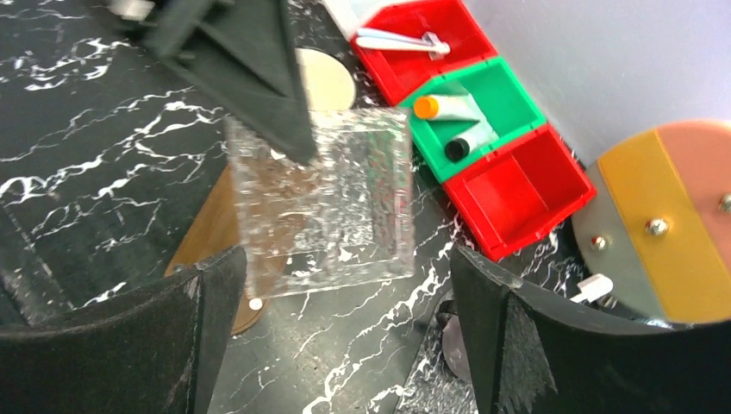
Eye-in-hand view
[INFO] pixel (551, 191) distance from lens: 0.554 m
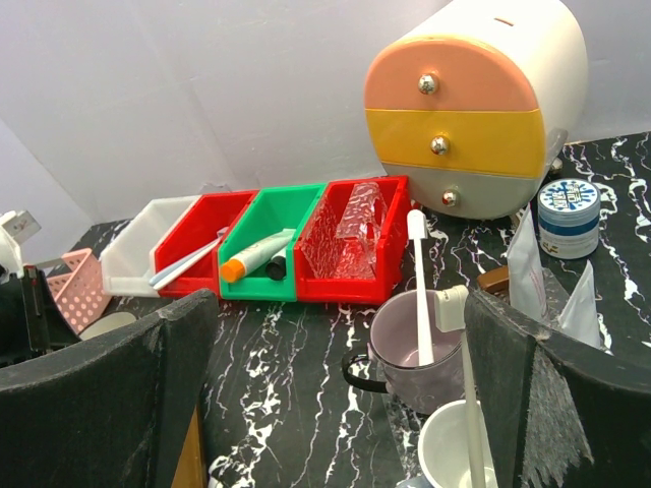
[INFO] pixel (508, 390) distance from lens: 0.103 m
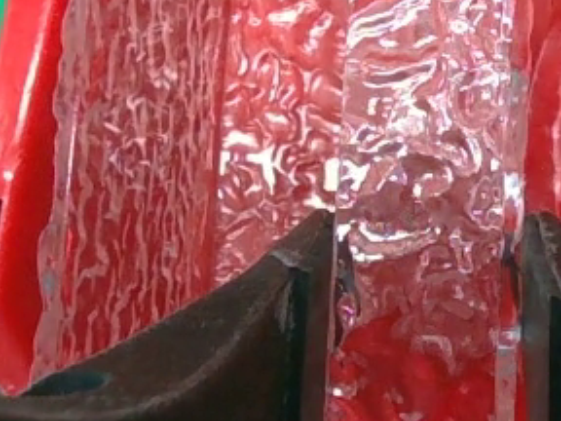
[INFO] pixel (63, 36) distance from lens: 0.170 m
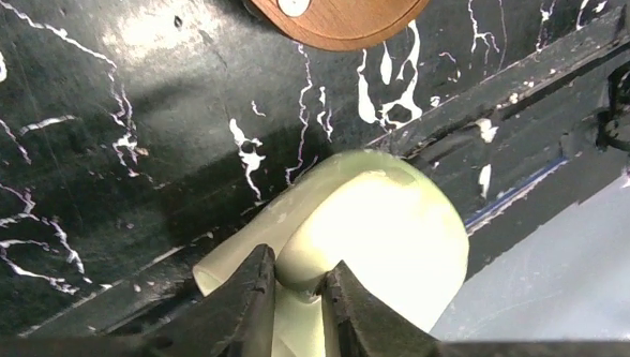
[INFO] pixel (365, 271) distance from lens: 0.160 m
